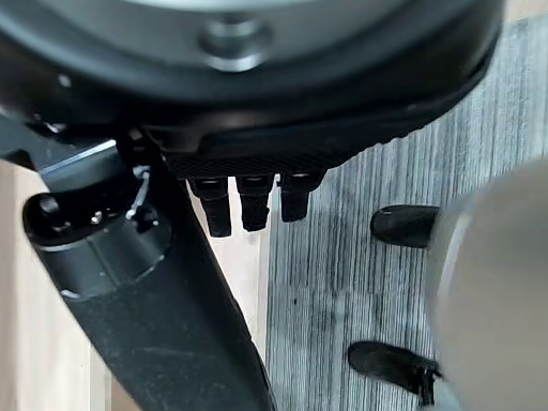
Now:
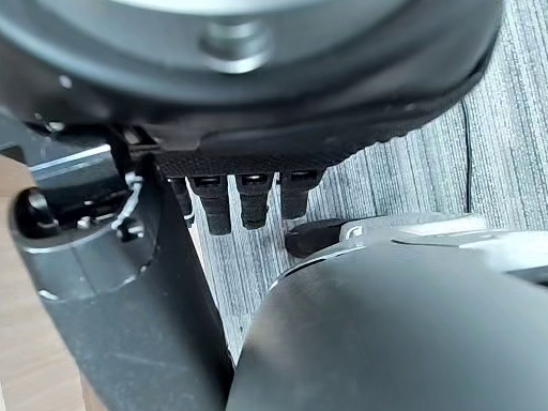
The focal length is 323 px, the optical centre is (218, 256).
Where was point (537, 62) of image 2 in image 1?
out of view
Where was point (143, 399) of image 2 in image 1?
moved
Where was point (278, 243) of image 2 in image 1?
[367, 220]
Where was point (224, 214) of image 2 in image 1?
on the gripper
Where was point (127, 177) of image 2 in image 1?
moved
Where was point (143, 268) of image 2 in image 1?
moved
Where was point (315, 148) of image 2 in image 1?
on the gripper
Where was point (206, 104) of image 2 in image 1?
on the gripper
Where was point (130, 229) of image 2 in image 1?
moved
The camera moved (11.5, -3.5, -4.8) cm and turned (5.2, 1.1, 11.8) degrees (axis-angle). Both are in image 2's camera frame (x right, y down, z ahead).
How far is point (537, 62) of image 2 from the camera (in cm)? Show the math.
Match in image 1: out of view, so can't triangulate
Estimated depth ≈ 46.0 cm
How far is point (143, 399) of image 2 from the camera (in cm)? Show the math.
Match in image 1: it moved, so can't triangulate
Estimated depth ≈ 7.2 cm
